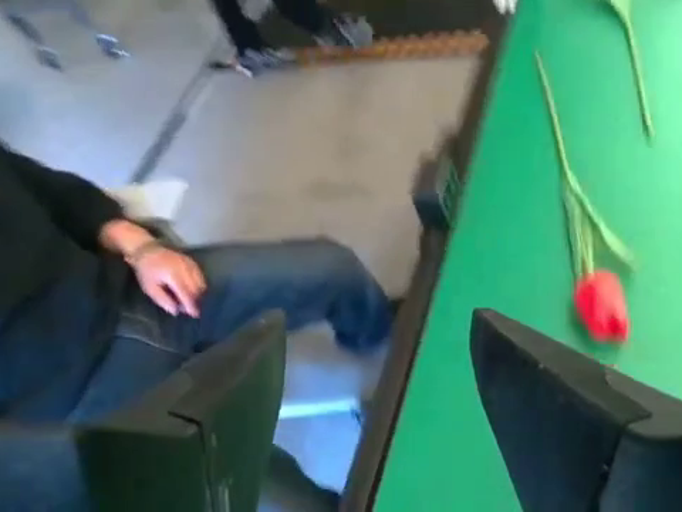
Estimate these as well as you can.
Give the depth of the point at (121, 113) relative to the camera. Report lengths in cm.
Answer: 247.1 cm
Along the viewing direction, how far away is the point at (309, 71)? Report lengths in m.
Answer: 2.104 m
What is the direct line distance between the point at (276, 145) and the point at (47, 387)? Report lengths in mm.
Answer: 1487 mm
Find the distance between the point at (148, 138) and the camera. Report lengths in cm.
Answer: 227.9 cm
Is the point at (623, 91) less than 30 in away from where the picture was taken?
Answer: yep
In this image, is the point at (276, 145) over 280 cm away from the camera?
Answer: nope
